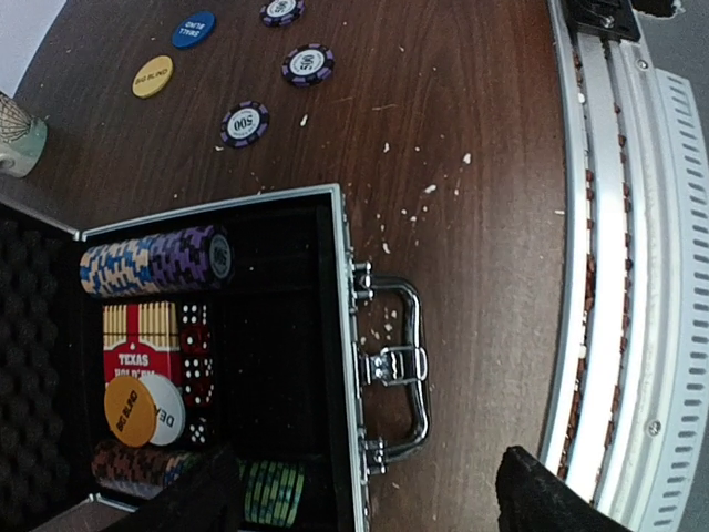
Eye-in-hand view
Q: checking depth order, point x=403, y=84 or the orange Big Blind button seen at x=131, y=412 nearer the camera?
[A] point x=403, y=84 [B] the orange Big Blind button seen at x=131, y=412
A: B
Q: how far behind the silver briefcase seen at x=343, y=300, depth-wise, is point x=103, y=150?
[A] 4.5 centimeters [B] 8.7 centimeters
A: B
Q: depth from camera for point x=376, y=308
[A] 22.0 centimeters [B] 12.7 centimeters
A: A
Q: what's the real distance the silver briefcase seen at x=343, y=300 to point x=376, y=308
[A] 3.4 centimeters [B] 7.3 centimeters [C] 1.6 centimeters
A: A
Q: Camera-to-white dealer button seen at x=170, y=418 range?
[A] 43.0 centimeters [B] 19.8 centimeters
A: B
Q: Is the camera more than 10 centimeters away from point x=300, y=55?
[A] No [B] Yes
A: B
